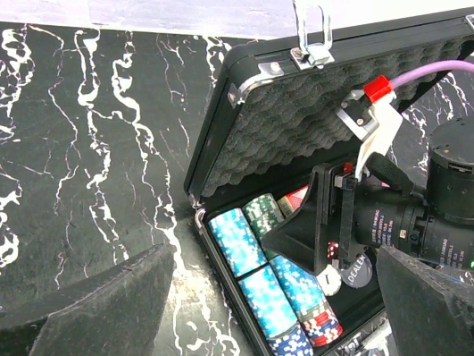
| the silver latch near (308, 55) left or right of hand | right |
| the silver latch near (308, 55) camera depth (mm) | 209 |
